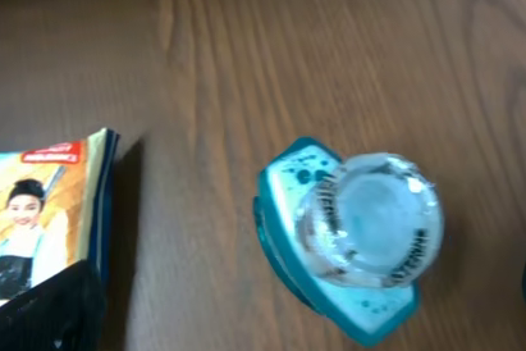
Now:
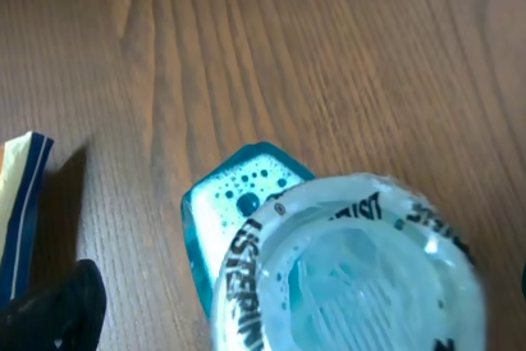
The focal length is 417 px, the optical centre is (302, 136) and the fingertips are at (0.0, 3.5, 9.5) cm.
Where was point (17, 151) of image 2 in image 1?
[97, 143]
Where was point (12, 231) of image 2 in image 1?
[95, 206]
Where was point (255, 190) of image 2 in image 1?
[307, 167]
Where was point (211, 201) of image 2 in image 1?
[280, 175]
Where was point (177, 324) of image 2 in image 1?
[220, 282]
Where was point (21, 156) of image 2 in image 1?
[100, 148]
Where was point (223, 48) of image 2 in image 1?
[251, 58]
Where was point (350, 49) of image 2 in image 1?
[356, 59]
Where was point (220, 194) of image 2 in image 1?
[285, 170]
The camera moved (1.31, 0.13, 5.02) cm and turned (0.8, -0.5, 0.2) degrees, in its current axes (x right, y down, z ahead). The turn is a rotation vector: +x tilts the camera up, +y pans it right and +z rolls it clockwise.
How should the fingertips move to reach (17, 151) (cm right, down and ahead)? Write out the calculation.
In image 1: (97, 143)
Lens distortion: small
Without the rotation = (97, 143) rotated by (-0.8, 0.5, -0.2) degrees = (101, 149)
Parallax in x = 101 - 17 = 84 px
Pixels from centre = 101 - 302 = -201 px
Depth = (focal length * move right - pixels from centre * move ahead) / parallax = (417 * 1.31 - (-201) * 5.02) / 84 = (546.27 - (-1009.02)) / 84 = 1555.29 / 84 = 18.5 cm
Right of the camera: about -12.8 cm
Down from the camera: about 0.7 cm
Offset = (right, down, depth) - fingertips = (-12.8, 0.7, 18.5) - (0.0, 3.5, 9.5) = (-12.8, -2.8, 9.0) cm
Would the fingertips close on that exact spot? no
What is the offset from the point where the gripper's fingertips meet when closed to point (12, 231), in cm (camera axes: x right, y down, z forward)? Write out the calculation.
In image 1: (95, 206)
Lens distortion: small
Without the rotation = (95, 206) rotated by (-0.8, 0.5, -0.2) degrees = (99, 212)
Parallax in x = 99 - 12 = 87 px
Pixels from centre = 99 - 302 = -203 px
Depth = (focal length * move right - pixels from centre * move ahead) / parallax = (417 * 1.31 - (-203) * 5.02) / 87 = (546.27 - (-1019.06)) / 87 = 1565.33 / 87 = 18.0 cm
Right of the camera: about -12.7 cm
Down from the camera: about 4.1 cm
Offset = (right, down, depth) - fingertips = (-12.7, 4.1, 18.0) - (0.0, 3.5, 9.5) = (-12.7, 0.6, 8.5) cm
Would the fingertips close on that exact spot? no
